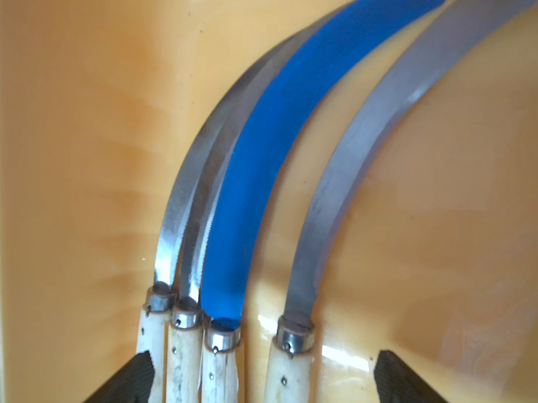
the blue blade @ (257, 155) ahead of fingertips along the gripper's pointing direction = 5.3 centimeters
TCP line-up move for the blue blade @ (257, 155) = Left 0.5 centimeters; up 6.3 centimeters
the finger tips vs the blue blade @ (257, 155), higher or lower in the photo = Lower
